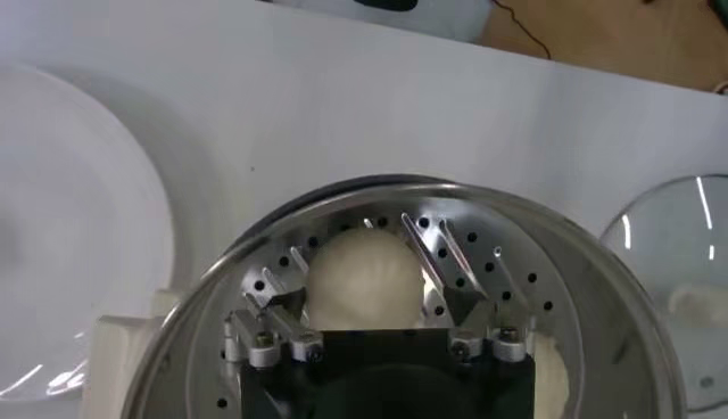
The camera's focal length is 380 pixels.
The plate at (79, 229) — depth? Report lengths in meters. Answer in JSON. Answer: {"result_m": 0.366}
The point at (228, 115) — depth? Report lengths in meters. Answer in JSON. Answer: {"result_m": 0.369}
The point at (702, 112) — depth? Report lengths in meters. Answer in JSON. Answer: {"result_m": 0.414}
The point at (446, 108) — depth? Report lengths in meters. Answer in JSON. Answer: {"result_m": 0.388}
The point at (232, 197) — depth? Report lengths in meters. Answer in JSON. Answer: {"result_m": 0.381}
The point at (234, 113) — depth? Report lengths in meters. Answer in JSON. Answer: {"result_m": 0.369}
